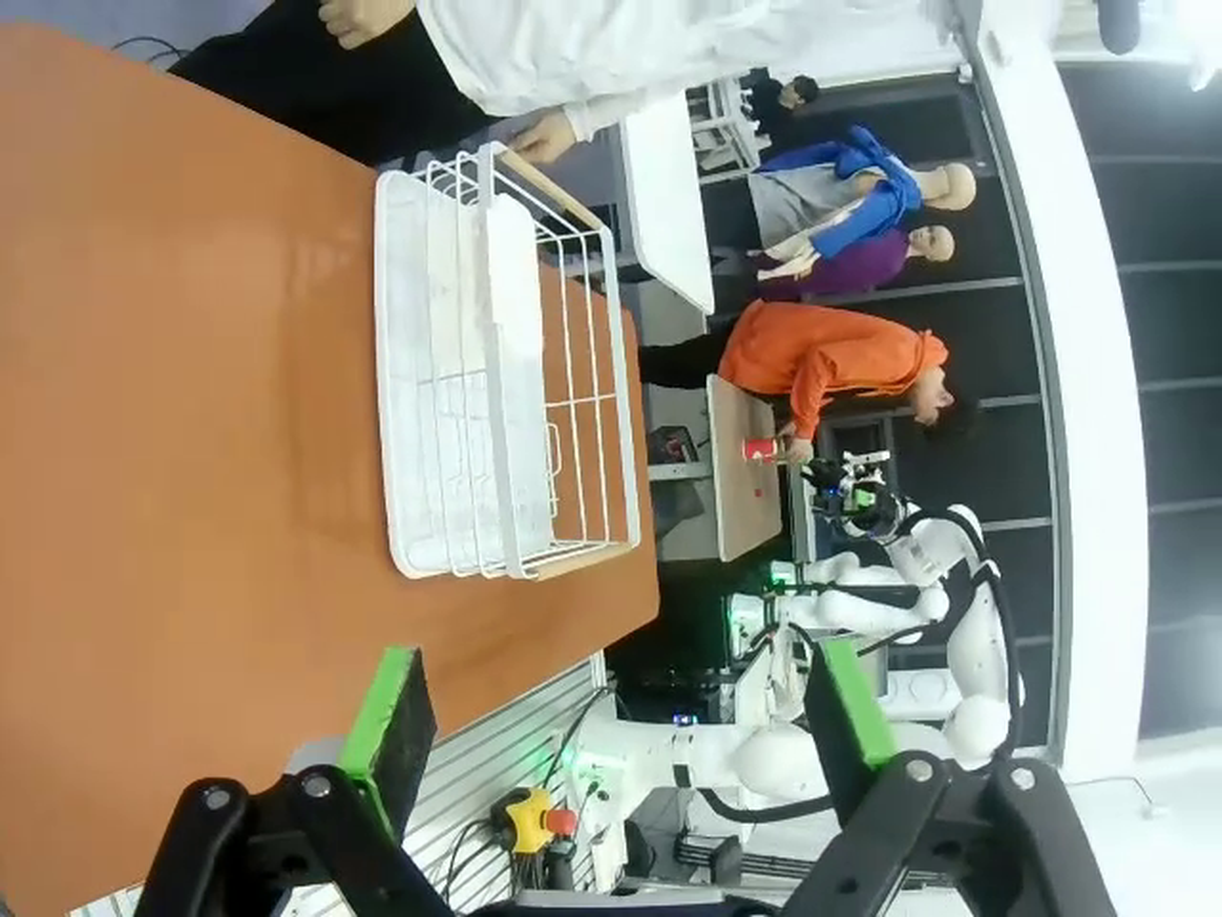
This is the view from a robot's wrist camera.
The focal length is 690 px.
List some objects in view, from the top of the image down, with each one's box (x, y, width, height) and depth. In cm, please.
white table: [619, 94, 95, 221]; 149.7 cm
white wire dish rack: [374, 143, 266, 436]; 66.1 cm
white table: [649, 374, 134, 188]; 239.6 cm
red can: [743, 437, 40, 25]; 245.7 cm
red emergency stop button: [544, 808, 35, 29]; 88.5 cm

